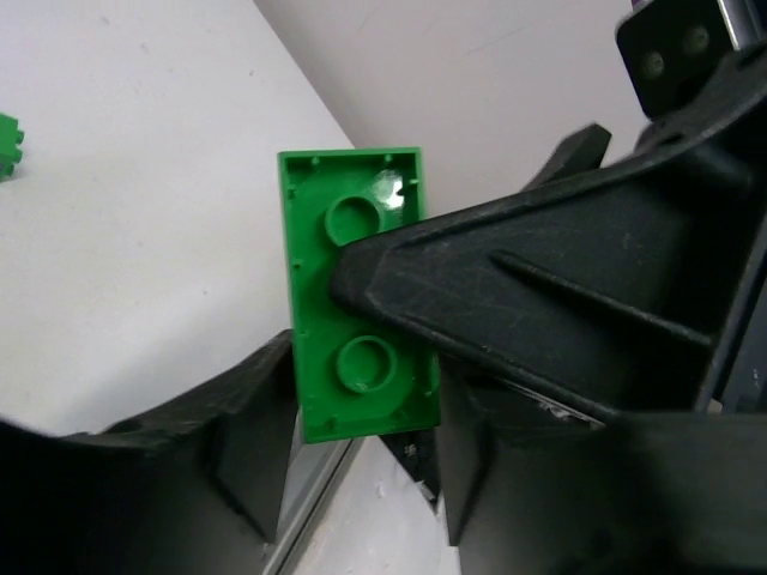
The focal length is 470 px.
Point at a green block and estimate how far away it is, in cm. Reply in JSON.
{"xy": [12, 137], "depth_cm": 29.6}
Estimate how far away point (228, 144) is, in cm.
50.1
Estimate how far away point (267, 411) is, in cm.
10.7
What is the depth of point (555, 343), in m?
0.103
